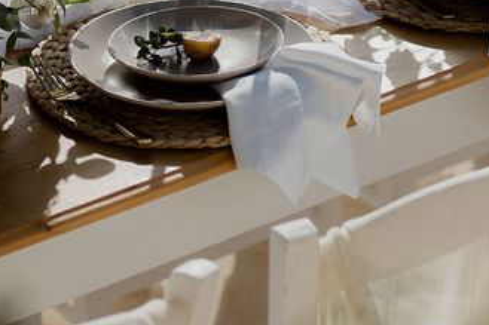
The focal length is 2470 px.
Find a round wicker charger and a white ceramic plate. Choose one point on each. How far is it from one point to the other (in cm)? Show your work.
Round wicker charger: at (119, 112), depth ~ 263.9 cm
White ceramic plate: at (141, 86), depth ~ 267.0 cm
Gap across the image ~ 3.4 cm
Depth gap = 267.0 - 263.9 = 3.1 cm
Straight-line distance = sqrt(gap across the image**2 + depth gap**2) = sqrt(3.4**2 + 3.1**2) = 4.6 cm
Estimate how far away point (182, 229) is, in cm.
257.0
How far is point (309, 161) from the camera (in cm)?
261.4
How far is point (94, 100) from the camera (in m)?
2.656
